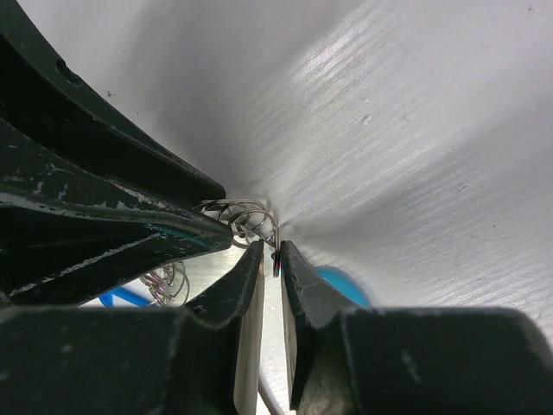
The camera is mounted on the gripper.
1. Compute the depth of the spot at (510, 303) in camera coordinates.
13.0 centimetres
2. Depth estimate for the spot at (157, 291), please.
19.9 centimetres
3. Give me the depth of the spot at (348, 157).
13.5 centimetres
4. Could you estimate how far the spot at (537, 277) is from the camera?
12.4 centimetres
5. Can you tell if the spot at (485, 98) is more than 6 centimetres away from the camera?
yes
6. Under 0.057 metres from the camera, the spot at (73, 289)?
no
